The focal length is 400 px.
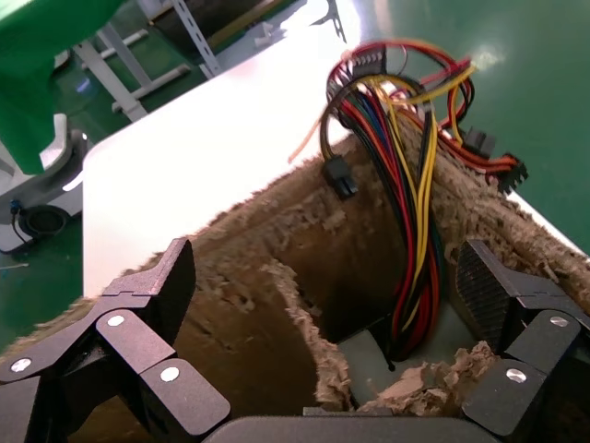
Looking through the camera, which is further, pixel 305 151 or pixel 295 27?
pixel 295 27

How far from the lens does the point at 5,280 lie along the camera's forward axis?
1.902 m

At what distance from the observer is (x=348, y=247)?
0.765 feet

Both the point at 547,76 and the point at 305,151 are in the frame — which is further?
the point at 547,76

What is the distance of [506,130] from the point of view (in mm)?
1421

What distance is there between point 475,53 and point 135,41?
2.519m

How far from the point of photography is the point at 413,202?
193 millimetres

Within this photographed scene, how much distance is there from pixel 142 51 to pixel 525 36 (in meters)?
2.505

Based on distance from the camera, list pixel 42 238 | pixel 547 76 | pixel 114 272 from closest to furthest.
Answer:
pixel 114 272
pixel 547 76
pixel 42 238

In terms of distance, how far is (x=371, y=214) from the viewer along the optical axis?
8.92 inches

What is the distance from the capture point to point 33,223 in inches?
72.31

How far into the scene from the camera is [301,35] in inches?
34.13

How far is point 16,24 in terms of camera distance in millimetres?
1030

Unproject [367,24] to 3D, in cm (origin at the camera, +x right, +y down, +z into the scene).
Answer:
(40.1, -109.0, 222.5)

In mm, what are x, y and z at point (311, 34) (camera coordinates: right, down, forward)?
(35, -398, 859)

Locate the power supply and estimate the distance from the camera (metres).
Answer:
(369,353), 0.253 metres

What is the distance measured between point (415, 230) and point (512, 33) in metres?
1.944

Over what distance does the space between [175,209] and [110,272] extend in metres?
0.142
